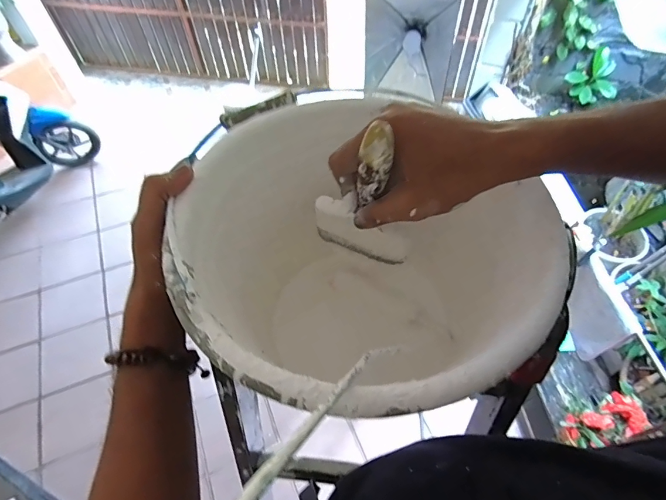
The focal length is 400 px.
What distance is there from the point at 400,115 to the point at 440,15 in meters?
2.21

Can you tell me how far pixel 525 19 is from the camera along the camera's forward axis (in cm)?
232.4

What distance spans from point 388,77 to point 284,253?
2144mm

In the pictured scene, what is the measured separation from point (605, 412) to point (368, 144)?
1.75 meters

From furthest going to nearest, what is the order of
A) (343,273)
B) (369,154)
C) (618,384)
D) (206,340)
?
(618,384) > (343,273) > (369,154) > (206,340)

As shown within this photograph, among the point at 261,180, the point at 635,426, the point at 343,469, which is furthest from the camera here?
the point at 635,426

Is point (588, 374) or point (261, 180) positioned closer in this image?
point (261, 180)

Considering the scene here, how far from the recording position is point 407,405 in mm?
221

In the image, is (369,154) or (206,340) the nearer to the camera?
(206,340)

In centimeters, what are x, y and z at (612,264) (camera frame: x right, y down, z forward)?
(150.7, 7.6, 206.2)

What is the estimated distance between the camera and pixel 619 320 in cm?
134.1

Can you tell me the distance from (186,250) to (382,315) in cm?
27.2

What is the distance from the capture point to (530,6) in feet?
7.52

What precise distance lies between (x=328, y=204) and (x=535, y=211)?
0.18 metres

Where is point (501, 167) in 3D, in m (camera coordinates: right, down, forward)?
(0.113, -0.055, 0.263)

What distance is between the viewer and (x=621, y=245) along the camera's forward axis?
6.788 feet

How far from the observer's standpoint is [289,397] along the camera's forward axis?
0.23 metres

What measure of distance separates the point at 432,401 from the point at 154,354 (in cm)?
21.5

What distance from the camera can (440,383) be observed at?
8.88 inches

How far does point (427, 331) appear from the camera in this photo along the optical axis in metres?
0.47

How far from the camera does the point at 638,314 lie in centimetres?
175.8

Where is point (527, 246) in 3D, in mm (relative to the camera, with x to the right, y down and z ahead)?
(170, -4, 340)

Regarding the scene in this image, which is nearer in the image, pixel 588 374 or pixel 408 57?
pixel 588 374
